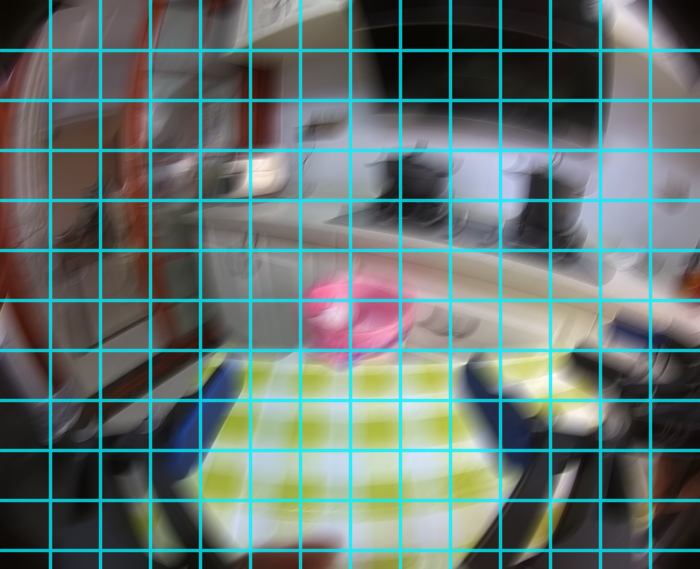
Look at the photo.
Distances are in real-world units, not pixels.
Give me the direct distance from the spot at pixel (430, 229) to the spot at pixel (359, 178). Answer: Approximately 71.3 cm.
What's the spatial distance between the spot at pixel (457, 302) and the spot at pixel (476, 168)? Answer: Roughly 67.2 cm in a straight line.
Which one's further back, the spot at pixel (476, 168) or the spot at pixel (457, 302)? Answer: I'd go with the spot at pixel (476, 168).
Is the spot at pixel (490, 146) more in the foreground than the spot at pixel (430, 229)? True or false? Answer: false
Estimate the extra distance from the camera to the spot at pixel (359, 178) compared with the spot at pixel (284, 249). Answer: Something like 36.6 cm.
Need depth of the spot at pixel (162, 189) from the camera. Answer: About 103.8 cm from the camera.
